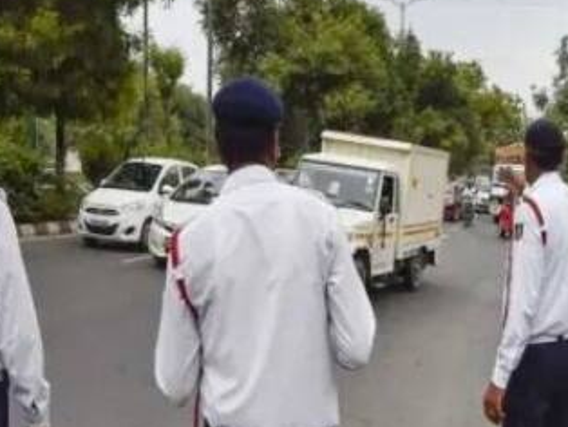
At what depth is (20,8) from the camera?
20.7 metres

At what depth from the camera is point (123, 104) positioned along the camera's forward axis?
77.3ft

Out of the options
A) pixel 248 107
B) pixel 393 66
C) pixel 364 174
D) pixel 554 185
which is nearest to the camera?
pixel 248 107

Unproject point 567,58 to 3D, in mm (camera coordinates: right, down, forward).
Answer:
(19240, -10570, 69825)

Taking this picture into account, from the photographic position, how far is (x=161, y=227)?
50.9 feet

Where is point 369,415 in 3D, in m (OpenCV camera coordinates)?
(0.60, 1.41, 7.24)

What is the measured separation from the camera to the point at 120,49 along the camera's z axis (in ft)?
72.3

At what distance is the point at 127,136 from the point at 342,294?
2931cm

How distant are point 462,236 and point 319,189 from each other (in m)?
19.0

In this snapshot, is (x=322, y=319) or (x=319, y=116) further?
(x=319, y=116)

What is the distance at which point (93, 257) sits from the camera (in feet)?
55.0

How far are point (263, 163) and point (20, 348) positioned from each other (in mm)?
899

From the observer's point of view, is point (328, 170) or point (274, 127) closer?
point (274, 127)

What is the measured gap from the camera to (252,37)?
128 ft

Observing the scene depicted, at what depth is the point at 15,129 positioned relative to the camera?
25799 mm

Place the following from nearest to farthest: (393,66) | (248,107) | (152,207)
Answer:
(248,107)
(152,207)
(393,66)

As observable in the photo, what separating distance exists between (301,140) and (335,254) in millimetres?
38058

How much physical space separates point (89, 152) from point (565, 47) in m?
50.0

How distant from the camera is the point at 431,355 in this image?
985 cm

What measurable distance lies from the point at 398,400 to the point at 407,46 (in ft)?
145

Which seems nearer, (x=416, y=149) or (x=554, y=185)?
(x=554, y=185)

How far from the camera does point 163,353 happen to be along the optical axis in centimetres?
281

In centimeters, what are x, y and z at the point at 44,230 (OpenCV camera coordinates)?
(-521, 37, 2185)
